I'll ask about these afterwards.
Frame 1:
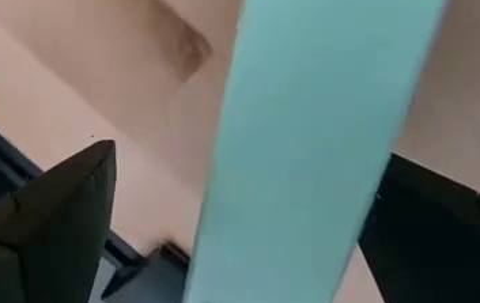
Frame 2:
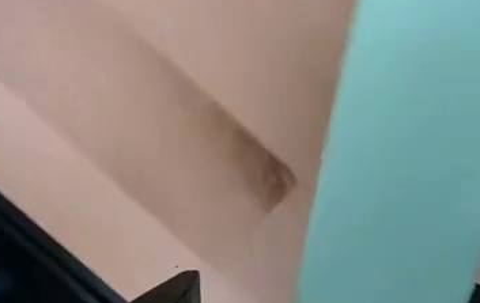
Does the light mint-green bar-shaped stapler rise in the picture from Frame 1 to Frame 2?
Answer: no
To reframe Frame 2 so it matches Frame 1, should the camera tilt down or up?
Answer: down
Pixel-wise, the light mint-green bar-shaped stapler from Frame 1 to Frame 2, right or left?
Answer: right
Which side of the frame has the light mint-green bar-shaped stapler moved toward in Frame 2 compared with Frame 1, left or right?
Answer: right
